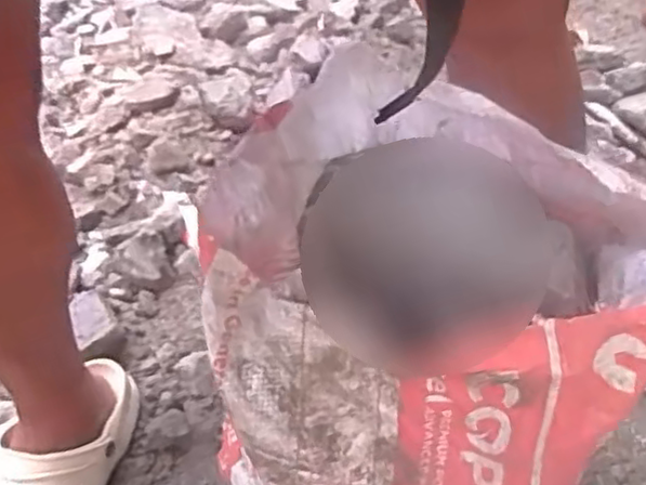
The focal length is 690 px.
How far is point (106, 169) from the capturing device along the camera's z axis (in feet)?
3.625

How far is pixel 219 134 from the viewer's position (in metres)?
1.162

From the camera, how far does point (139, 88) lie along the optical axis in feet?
4.145

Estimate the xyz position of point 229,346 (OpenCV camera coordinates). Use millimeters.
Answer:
(-49, 62, 410)

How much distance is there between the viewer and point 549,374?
0.365m

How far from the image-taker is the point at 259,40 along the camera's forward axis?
4.643 feet

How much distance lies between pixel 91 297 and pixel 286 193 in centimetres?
49.7

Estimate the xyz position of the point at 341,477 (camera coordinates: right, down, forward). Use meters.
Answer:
(0.015, 0.152, 0.436)

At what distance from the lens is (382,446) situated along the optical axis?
0.434 meters

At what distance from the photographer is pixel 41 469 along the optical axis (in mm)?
747

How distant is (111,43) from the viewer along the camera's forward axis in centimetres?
138.6

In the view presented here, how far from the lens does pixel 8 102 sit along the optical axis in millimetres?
530

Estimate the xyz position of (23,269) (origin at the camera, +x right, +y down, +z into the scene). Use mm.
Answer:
(-238, 26, 635)
